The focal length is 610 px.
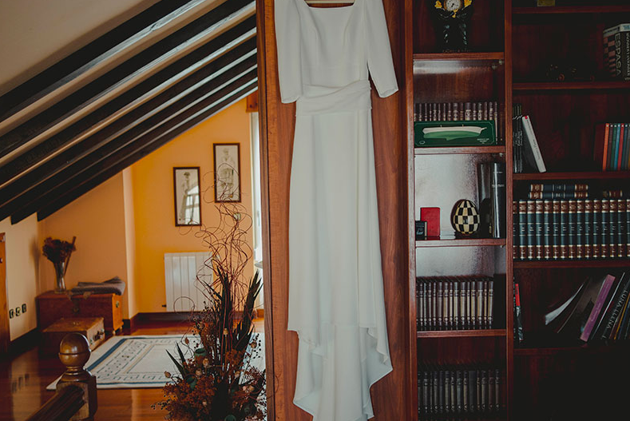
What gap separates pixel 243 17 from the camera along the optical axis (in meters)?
4.64

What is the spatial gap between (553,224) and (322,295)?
1095 millimetres

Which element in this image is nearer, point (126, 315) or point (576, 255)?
point (576, 255)

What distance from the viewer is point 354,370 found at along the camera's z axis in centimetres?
259

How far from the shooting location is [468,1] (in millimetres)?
2632

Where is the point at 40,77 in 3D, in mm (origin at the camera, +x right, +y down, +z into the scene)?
(-1441, -695, 3330)

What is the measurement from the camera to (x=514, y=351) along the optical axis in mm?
2635

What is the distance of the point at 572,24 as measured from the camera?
2.92m

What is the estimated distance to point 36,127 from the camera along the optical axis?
3907 millimetres

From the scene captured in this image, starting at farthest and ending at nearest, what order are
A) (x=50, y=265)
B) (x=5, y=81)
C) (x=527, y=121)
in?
(x=50, y=265) → (x=5, y=81) → (x=527, y=121)

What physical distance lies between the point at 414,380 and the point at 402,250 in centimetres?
58

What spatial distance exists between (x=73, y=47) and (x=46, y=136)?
1512 mm

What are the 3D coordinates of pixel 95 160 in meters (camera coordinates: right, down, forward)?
(-2.09, -0.47, 5.99)

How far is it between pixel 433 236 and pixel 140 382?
3.47m

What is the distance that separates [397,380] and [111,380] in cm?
342

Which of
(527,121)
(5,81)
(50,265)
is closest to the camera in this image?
(527,121)

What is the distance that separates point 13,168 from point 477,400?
3.74 metres

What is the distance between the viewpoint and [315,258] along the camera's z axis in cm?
262

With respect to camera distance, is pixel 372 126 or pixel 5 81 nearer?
pixel 372 126

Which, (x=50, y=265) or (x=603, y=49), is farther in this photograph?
(x=50, y=265)

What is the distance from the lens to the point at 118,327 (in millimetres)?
7100

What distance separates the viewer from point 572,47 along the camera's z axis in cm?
296

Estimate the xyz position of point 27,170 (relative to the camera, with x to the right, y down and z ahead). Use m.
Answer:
(-2.42, -0.33, 5.31)
